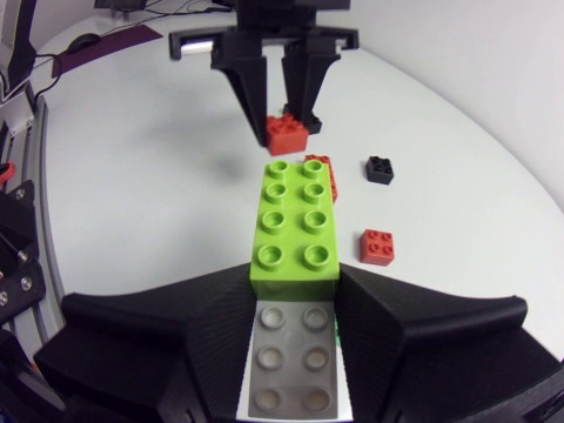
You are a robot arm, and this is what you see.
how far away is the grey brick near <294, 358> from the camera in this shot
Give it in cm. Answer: Its depth is about 8.8cm.
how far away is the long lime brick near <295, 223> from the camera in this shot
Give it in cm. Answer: Its depth is about 11.0cm.
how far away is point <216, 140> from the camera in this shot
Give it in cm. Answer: Its depth is about 34.7cm.
